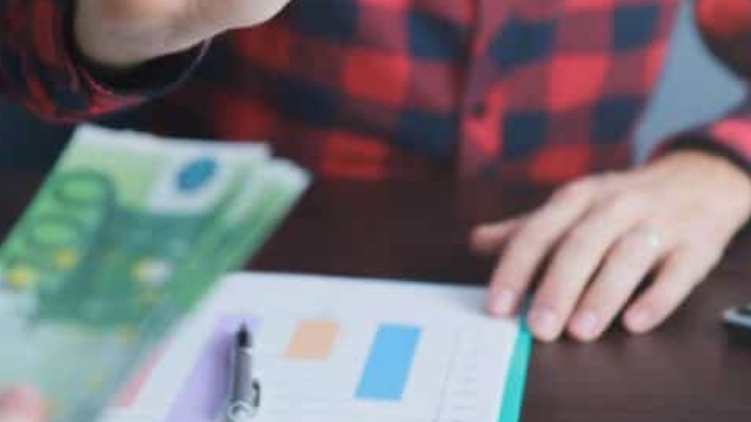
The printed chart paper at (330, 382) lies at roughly 1.33 m from the camera.
